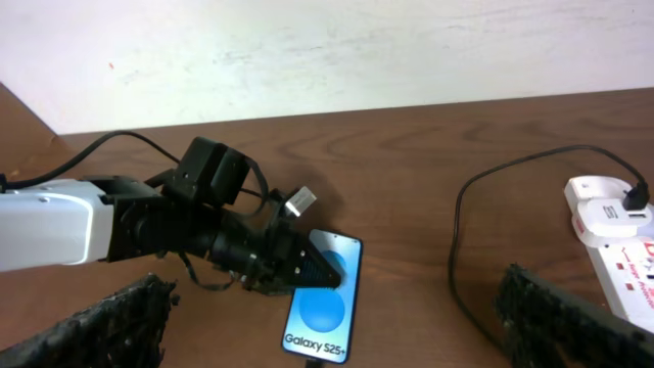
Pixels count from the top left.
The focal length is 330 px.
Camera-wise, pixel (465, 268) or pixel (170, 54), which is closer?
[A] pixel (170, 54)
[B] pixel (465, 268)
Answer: [B]
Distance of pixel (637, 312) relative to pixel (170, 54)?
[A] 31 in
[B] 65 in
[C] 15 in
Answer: [A]
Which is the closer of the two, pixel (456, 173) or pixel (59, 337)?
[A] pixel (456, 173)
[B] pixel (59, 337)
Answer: [B]
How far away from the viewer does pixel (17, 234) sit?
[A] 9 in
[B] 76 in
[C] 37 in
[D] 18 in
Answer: [A]
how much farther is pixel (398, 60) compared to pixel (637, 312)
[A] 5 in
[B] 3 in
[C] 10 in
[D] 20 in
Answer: [C]
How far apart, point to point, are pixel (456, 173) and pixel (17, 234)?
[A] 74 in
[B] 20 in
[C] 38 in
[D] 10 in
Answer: [B]
